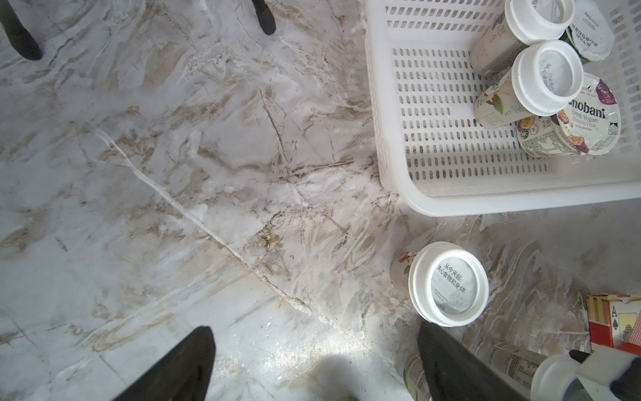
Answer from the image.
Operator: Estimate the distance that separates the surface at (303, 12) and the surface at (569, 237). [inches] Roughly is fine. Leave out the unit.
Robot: 18
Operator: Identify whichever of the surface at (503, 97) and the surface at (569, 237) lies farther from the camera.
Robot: surface at (569, 237)
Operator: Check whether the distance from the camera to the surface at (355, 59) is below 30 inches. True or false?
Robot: True.
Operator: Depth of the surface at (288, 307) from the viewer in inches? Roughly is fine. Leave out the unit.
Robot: 10
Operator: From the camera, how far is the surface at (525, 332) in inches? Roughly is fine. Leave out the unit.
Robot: 11
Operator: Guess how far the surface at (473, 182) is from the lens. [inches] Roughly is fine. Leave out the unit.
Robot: 12
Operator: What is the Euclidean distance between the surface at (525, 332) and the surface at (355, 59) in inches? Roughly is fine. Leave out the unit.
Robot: 16
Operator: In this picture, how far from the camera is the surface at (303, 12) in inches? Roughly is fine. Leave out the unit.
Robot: 11
